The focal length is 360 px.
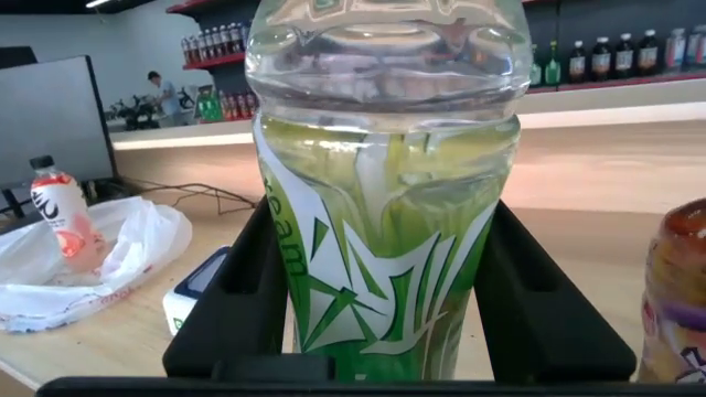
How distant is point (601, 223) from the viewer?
0.508m

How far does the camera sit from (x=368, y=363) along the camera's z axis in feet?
0.314

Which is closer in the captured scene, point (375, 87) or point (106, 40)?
point (375, 87)

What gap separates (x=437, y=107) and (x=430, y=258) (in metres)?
0.034

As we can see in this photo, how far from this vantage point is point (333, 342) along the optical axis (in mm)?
95

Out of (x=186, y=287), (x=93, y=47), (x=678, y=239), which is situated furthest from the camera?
(x=93, y=47)

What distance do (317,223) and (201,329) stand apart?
32 millimetres

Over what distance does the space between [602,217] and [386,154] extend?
1.882 ft

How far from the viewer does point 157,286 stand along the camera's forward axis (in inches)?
21.73

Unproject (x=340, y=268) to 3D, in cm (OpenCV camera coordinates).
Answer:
(-0.3, 1.7, 8.6)

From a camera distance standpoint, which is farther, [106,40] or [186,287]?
[106,40]

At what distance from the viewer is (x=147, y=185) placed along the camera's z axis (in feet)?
3.395

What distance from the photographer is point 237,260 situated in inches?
3.49

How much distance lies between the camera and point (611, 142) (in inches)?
19.42

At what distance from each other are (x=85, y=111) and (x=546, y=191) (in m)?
1.008

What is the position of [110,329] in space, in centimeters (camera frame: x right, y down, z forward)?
(-31.9, 17.2, 47.1)

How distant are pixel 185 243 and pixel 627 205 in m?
0.713

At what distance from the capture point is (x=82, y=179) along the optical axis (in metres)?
0.893

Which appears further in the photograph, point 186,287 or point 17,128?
point 17,128

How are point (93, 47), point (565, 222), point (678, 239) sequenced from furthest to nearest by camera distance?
point (93, 47) → point (565, 222) → point (678, 239)

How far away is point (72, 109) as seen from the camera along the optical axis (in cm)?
85.8

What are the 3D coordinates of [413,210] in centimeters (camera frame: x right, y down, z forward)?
(1.3, 0.2, 7.8)

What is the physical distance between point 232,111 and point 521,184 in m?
2.230
